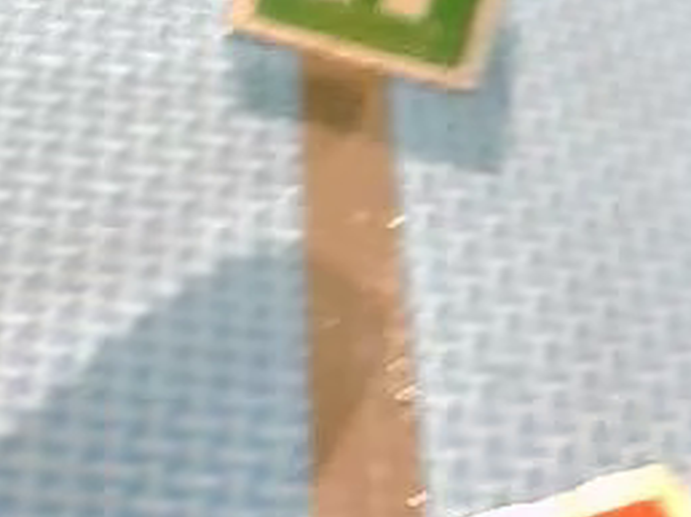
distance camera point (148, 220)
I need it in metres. 0.197 metres
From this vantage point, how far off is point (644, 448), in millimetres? 188 millimetres
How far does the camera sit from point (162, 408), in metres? 0.177 metres
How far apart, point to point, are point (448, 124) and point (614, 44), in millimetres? 38 millimetres
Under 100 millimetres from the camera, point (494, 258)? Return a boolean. False
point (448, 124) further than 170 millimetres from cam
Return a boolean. True
